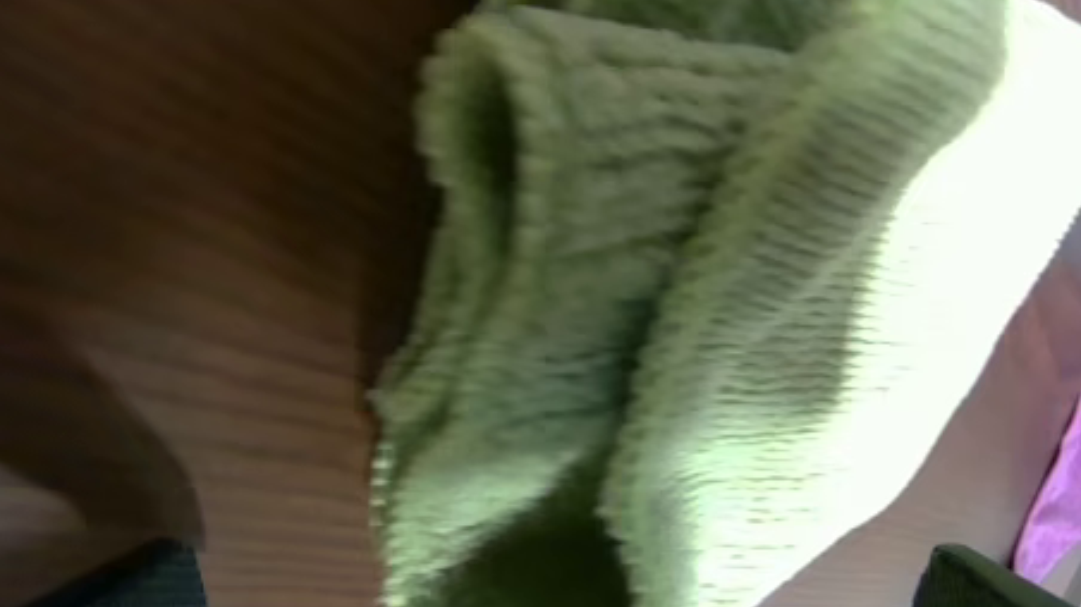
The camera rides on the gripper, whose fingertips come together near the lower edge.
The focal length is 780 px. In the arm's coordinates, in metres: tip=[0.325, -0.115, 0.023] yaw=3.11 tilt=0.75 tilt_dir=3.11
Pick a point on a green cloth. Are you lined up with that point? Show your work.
Green cloth: pixel (766, 170)
Where the gripper would land if lowered straight down: (542, 581)
Error right in the image ≈ 0.015 m
Error up in the image ≈ 0.053 m
Image right, in the arm's axes = (cos(yaw), sin(yaw)) = (cos(3.11), sin(3.11)) = (-1.000, 0.032)
Image up, in the arm's axes = (-sin(yaw), cos(yaw)) = (-0.032, -1.000)
Move = error right × image right + error up × image up = 0.015 × (-1.000, 0.032) + 0.053 × (-0.032, -1.000) = (-0.017, -0.053) m
Target = tip + move = (0.325, -0.115) + (-0.017, -0.053) = (0.308, -0.168) m
Length of the move = √((-0.017)² + (-0.053)²) = 0.056 m
Lined up (within 0.02 m)? 0.056 ≥ 0.02, so no
